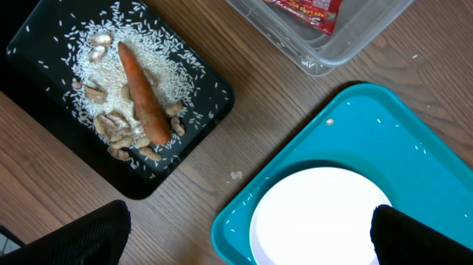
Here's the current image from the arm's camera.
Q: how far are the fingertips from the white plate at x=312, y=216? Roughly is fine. 10 in
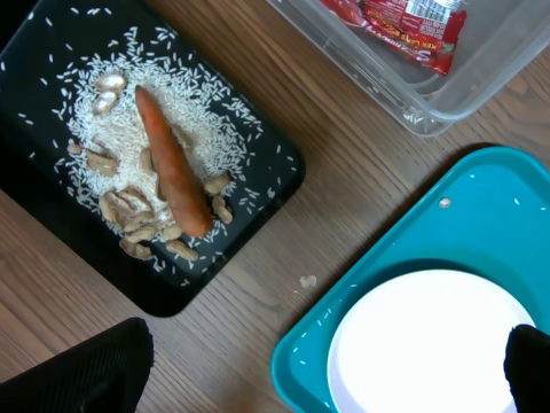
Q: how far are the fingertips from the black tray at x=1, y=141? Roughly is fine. 15 in
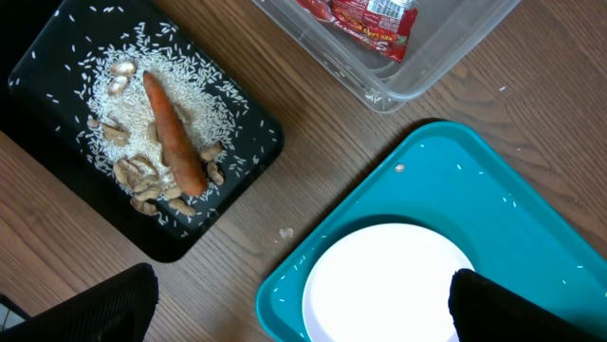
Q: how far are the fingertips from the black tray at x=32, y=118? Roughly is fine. 15 in
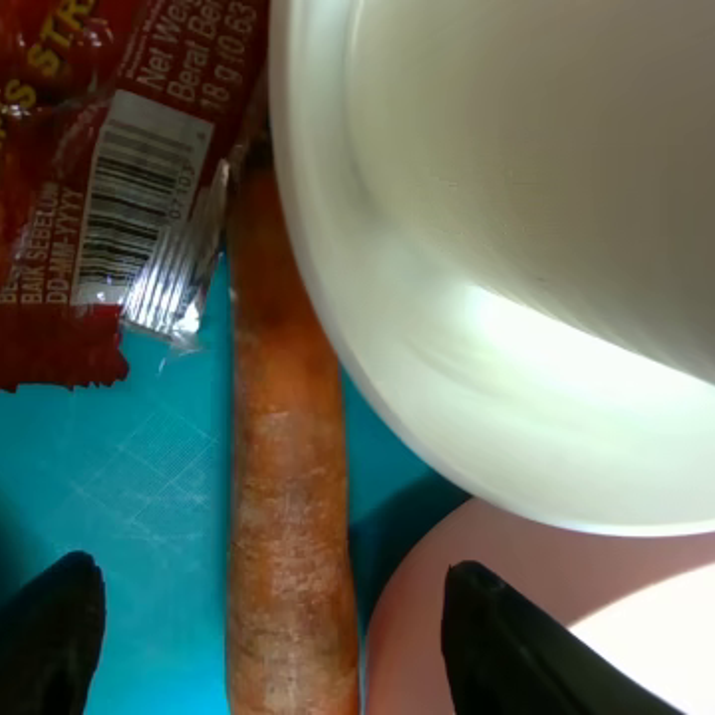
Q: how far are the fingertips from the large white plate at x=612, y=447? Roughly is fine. 2 in
